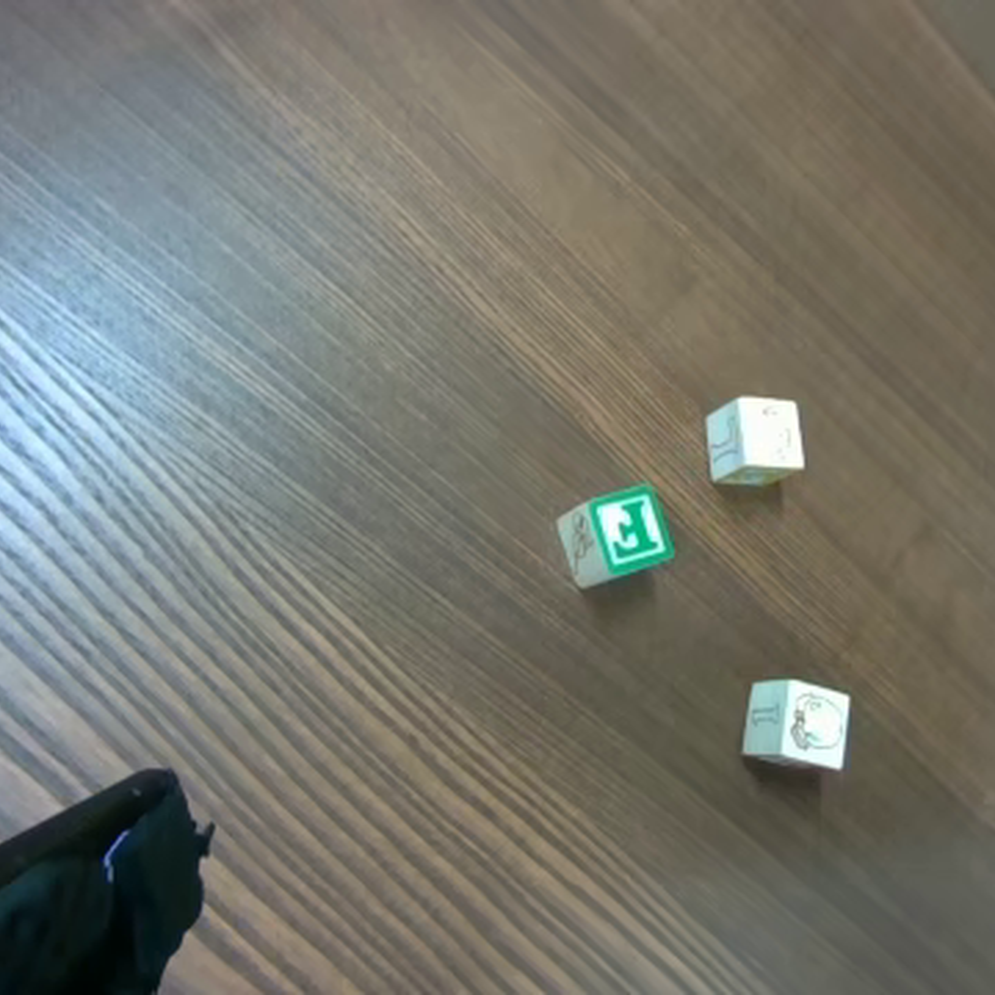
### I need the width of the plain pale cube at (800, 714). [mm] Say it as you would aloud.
forty millimetres

